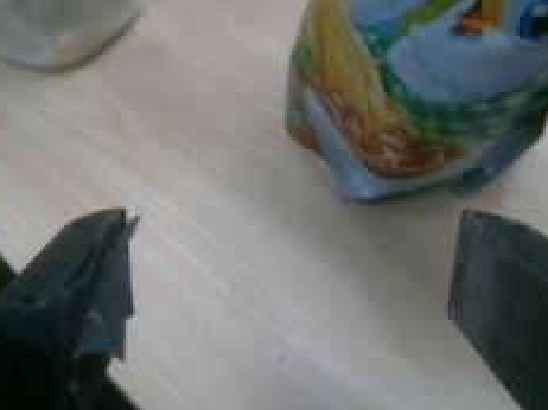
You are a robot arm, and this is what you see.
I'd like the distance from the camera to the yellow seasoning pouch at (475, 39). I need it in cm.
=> about 12 centimetres
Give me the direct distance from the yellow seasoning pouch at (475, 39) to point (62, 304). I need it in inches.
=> about 4 inches
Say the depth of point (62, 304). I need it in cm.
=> about 6 centimetres
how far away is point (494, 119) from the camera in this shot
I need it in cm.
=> about 13 centimetres
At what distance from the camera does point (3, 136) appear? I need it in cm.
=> about 20 centimetres
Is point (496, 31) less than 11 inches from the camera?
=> yes
